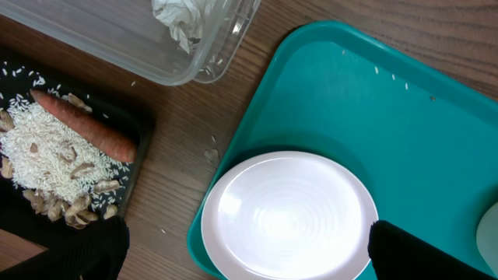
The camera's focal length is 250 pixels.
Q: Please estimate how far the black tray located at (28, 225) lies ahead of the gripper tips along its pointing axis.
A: around 15.7 centimetres
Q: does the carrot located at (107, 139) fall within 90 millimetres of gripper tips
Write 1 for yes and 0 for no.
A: 0
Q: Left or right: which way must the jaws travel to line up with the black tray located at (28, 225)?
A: left
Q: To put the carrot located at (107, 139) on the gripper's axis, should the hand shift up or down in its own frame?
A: down
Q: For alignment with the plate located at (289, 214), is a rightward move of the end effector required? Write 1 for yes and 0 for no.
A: 1
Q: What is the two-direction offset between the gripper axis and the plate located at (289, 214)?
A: right by 4.5 centimetres, down by 12.8 centimetres
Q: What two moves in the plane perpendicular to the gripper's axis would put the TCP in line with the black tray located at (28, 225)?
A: left by 27.0 centimetres, down by 15.4 centimetres
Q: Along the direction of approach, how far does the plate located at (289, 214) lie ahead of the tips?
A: around 15.0 centimetres
